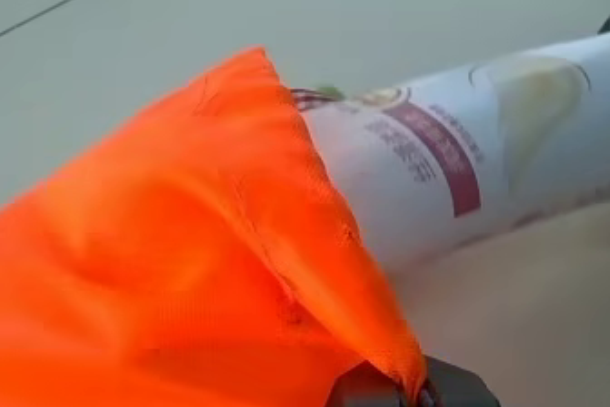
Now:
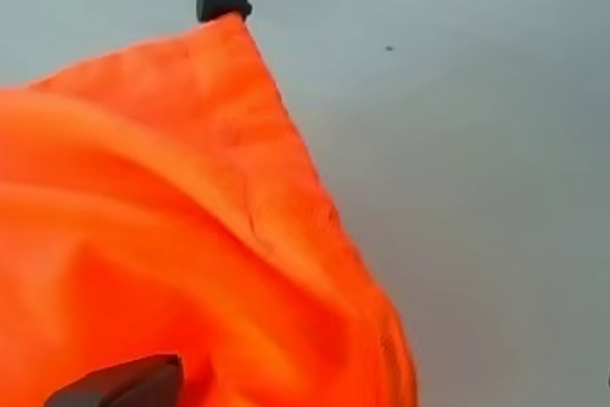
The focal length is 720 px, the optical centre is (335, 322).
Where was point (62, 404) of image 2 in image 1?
on the gripper
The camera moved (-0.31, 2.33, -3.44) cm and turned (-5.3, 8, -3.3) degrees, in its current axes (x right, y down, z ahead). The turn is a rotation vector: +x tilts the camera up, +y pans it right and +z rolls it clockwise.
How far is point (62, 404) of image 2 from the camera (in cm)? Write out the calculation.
Match in image 1: it moves with the camera, so can't triangulate
Depth by eye ≈ 7.8 cm
